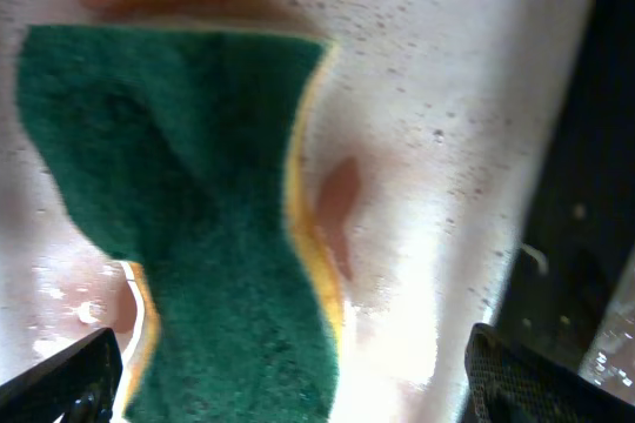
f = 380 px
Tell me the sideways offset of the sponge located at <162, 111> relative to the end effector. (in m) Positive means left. 0.029
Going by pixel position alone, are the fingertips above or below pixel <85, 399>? above
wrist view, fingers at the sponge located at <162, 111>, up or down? up
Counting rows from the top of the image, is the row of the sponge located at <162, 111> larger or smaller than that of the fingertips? smaller
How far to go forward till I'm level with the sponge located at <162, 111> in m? 0.015
